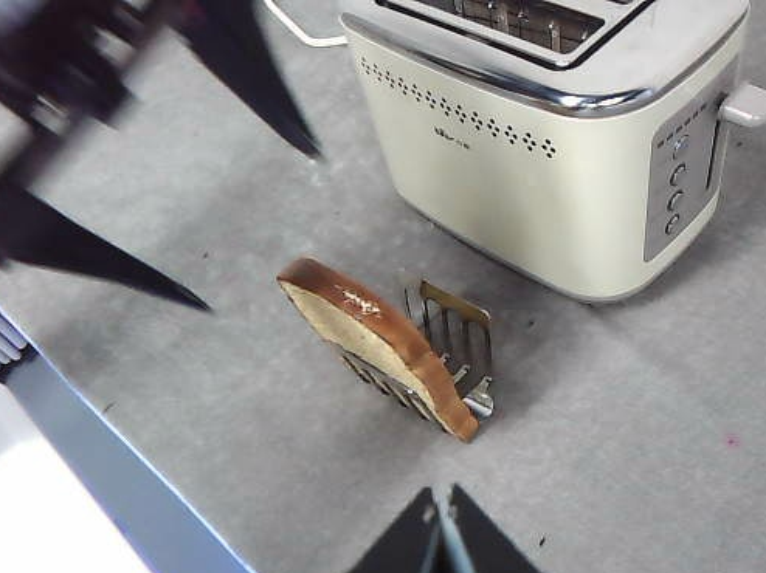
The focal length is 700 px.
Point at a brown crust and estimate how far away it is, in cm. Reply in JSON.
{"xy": [307, 274], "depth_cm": 36.9}
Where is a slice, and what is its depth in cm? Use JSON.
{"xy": [338, 305], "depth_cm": 35.9}
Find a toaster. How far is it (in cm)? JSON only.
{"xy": [555, 132], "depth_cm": 37.6}
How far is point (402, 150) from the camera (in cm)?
51.3
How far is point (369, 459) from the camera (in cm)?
47.2
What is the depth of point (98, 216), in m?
0.667
